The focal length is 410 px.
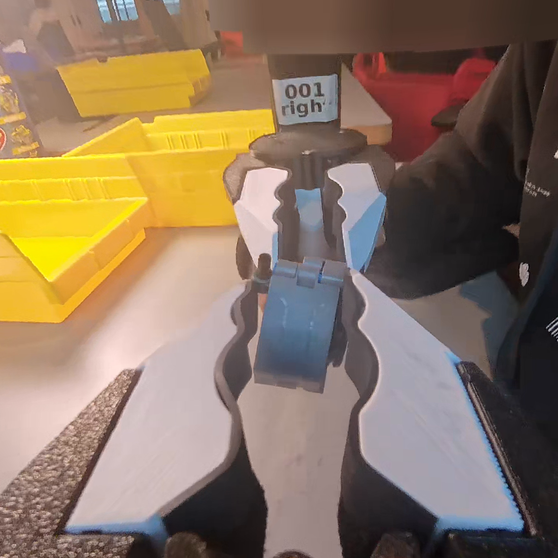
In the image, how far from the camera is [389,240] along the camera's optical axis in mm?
386

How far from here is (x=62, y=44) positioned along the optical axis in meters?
3.011

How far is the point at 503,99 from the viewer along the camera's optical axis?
0.350 m

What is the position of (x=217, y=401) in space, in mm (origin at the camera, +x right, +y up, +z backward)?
(-12, -26, -84)

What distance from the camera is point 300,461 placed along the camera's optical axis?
0.243 metres

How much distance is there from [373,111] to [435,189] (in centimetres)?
47.3

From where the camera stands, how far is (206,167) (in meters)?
0.522

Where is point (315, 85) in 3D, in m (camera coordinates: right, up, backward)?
(0.024, 0.116, -0.264)

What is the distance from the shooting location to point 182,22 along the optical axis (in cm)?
472.7

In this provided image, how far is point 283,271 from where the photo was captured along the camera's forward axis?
140mm

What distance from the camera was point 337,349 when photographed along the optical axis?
144 millimetres

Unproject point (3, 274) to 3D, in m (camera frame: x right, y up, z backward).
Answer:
(-0.240, 0.001, -0.377)

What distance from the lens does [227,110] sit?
95.6cm
